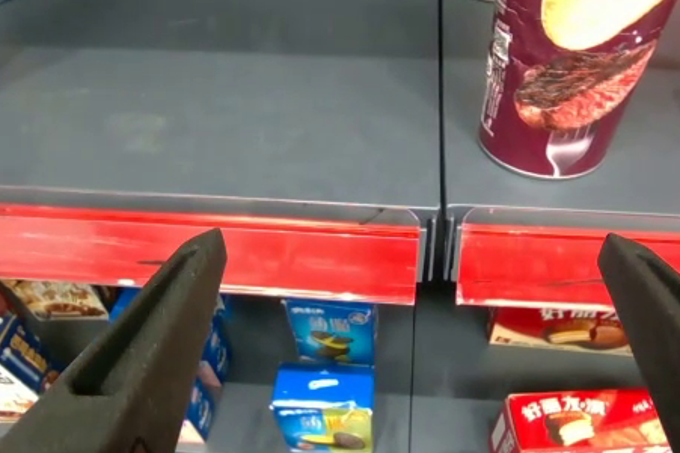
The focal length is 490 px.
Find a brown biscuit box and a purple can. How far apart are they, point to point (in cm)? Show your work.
Brown biscuit box: pixel (549, 328), depth: about 61.2 cm
Purple can: pixel (575, 36), depth: about 18.6 cm
Difference across the image: about 21.6 cm
Depth difference = 61.2 - 18.6 = 42.6 cm
Distance = sqrt(difference across the image^2 + depth difference^2) = sqrt(21.6^2 + 42.6^2) = 47.8 cm
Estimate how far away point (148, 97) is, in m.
0.30
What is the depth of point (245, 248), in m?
0.24
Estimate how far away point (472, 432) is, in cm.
57.3
